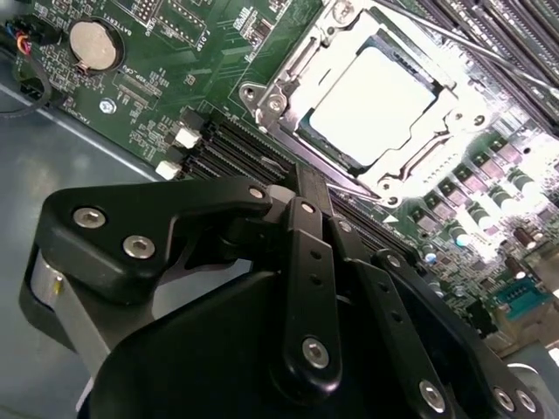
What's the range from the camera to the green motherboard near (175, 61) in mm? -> I'd say 157 millimetres.
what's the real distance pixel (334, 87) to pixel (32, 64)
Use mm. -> They're about 129 millimetres apart.
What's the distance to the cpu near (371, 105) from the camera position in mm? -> It's about 155 millimetres away.
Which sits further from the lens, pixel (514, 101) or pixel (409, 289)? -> Pixel (514, 101) is more distant.
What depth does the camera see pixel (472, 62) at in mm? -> Maybe 150 millimetres.
